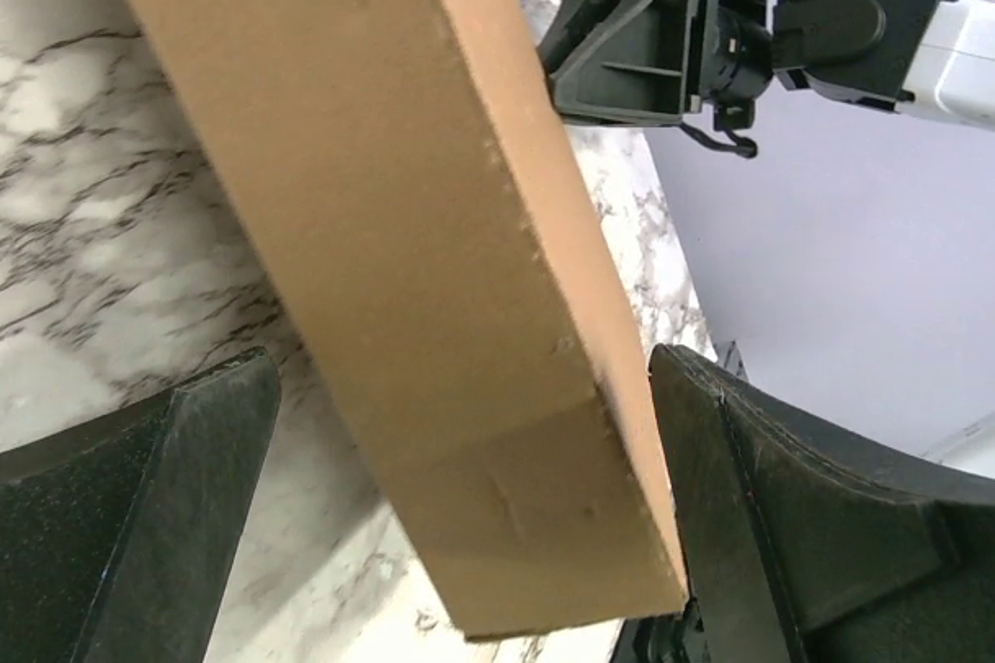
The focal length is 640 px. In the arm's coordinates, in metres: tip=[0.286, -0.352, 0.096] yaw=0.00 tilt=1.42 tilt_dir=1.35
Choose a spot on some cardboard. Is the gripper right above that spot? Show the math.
Cardboard: pixel (337, 30)
Where the gripper would land: (463, 359)
Error right in the image ≈ -0.055 m
Error up in the image ≈ 0.050 m
Image right, in the arm's axes = (cos(yaw), sin(yaw)) = (cos(0.00), sin(0.00)) = (1.000, 0.000)
Image up, in the arm's axes = (-sin(yaw), cos(yaw)) = (0.000, 1.000)
Move = error right · image right + error up · image up = -0.055 · (1.000, 0.000) + 0.050 · (0.000, 1.000) = (-0.055, 0.050) m
Target = tip + move = (0.286, -0.352) + (-0.055, 0.050) = (0.231, -0.302) m
Length of the move = √((-0.055)² + 0.050²) = 0.074 m
Lined up (within 0.02 m)? 0.074 ≥ 0.02, so no
